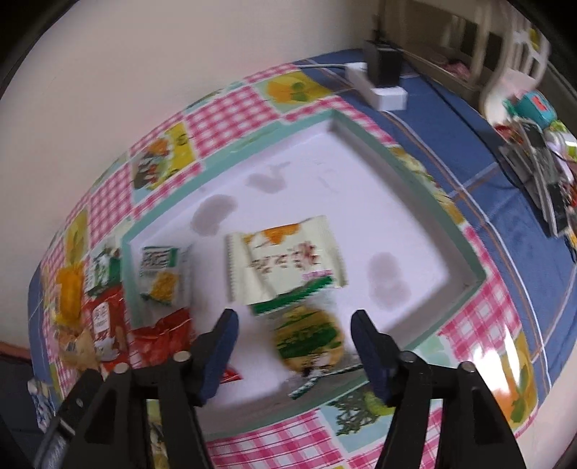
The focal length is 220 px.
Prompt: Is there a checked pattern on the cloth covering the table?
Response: Yes, there is.

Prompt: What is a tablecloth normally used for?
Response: It is used to cover and protect a table or make it look nicer.

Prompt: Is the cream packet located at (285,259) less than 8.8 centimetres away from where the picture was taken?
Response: No.

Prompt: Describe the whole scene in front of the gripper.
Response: A large white tray with a grey-green rim sits on a table covered in a patterned cloth, and several snack packets lie inside it. More packets are gathered on the cloth to the left of the tray. Black gripper fingers reach in from the bottom, and cables and other items are at the upper right.

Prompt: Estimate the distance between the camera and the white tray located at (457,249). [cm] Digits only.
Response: 14.7

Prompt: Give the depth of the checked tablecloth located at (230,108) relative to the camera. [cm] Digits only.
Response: 27.6

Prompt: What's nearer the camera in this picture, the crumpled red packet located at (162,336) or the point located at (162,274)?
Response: crumpled red packet

